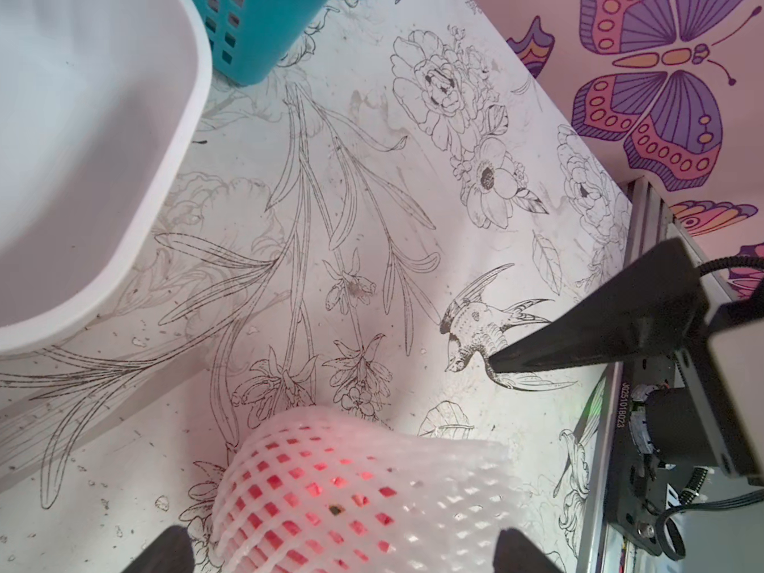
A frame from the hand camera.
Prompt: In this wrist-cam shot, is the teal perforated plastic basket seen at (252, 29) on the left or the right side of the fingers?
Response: Should be left.

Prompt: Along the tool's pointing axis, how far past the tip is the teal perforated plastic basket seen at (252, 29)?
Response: Estimated 161 millimetres.

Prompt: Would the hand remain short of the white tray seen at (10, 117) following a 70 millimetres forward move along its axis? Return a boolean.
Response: True

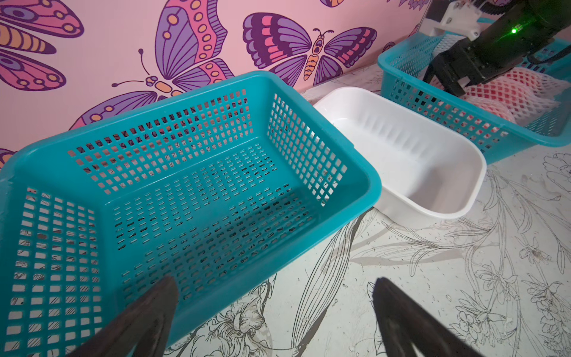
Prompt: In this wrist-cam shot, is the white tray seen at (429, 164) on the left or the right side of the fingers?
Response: Should be right.

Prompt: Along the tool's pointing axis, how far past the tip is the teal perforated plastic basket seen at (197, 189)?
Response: Estimated 215 millimetres.

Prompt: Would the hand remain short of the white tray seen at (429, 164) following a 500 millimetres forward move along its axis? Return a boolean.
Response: False

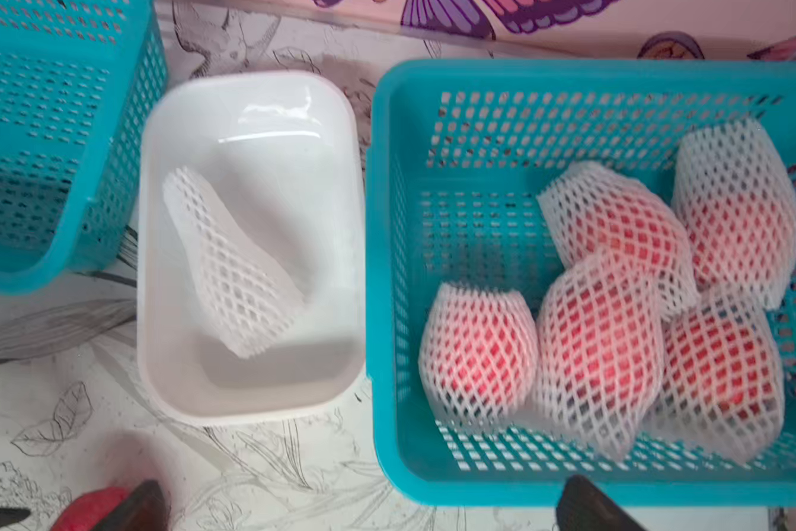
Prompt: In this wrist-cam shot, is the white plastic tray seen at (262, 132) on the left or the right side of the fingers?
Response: Should be left.

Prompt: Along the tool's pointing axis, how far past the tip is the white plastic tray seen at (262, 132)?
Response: Estimated 315 millimetres.

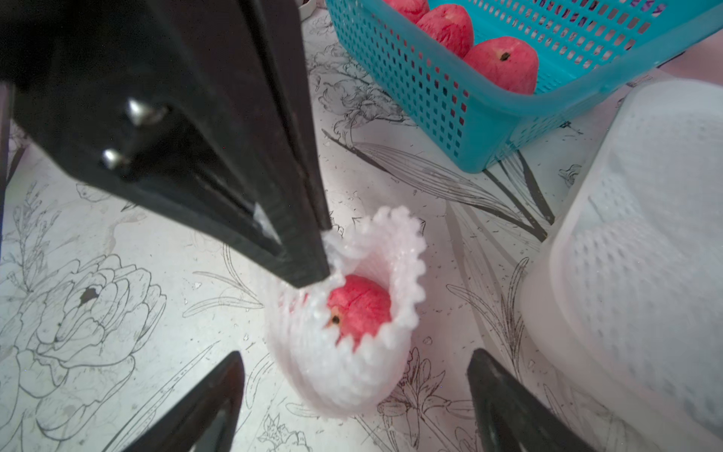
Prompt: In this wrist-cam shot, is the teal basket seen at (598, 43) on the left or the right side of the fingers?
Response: Should be right.

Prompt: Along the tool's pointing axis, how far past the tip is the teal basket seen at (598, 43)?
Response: Estimated 260 millimetres.

